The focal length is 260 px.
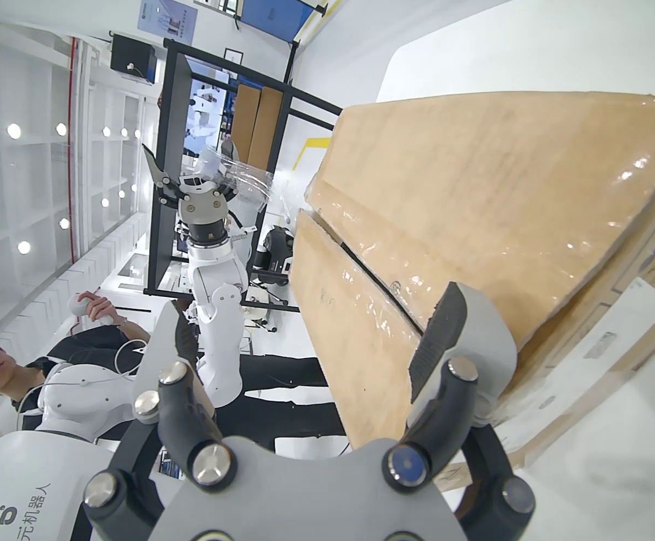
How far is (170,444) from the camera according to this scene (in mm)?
62

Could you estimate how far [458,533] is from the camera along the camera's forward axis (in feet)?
0.15

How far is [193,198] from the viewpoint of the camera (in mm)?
385

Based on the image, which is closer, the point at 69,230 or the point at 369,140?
the point at 369,140

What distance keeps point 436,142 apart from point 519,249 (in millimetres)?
97

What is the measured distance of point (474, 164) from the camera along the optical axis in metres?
0.14

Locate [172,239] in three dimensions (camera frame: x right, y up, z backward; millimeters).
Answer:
(-589, 108, -979)

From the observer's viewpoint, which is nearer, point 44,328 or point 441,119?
point 441,119

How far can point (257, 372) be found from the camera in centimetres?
97.2

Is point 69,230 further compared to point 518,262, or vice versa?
point 69,230

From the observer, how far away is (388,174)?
21.6 cm

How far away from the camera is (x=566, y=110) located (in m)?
0.10

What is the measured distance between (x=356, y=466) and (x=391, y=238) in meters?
0.16

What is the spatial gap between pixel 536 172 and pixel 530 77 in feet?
0.96

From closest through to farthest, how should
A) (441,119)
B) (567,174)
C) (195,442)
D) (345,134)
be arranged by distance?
(195,442) → (567,174) → (441,119) → (345,134)

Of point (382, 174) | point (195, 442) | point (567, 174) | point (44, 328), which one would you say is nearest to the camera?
point (195, 442)

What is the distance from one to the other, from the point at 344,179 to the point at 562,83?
0.819 ft

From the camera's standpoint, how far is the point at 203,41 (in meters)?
2.79

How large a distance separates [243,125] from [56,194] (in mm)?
5025

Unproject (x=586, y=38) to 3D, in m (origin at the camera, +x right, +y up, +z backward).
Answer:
(0.262, 0.234, -0.233)

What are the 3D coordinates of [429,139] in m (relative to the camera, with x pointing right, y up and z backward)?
(0.070, 0.089, -0.180)

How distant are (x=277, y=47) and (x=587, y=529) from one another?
13.759 ft

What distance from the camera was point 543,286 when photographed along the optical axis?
0.10 metres
